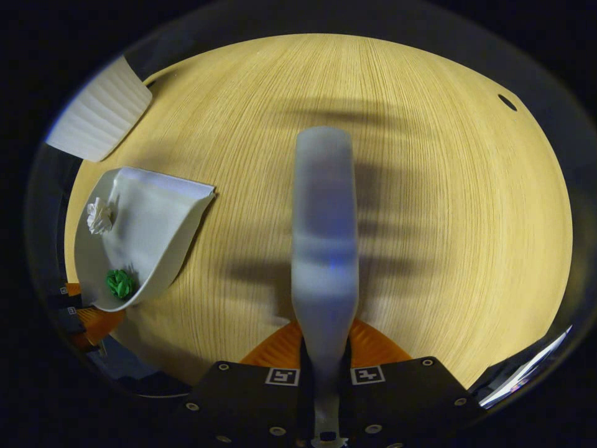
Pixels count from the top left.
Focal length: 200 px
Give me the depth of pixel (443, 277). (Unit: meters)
about 0.131 m
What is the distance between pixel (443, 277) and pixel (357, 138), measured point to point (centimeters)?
about 15.5 cm
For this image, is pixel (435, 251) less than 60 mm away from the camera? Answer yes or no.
no
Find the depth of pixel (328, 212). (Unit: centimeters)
about 9.7 cm
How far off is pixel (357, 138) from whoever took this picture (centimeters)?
about 15.1 cm
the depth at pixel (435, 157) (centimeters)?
about 14.1 cm
